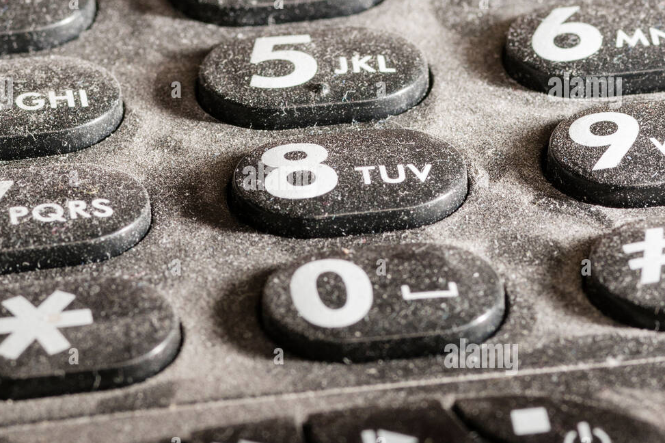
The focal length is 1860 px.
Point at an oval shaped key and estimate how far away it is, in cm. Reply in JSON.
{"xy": [383, 301], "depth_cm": 9.6}
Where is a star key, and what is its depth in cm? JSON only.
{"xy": [57, 338], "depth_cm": 9.4}
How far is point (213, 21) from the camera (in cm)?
11.4
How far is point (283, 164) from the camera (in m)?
0.10
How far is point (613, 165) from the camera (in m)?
0.10
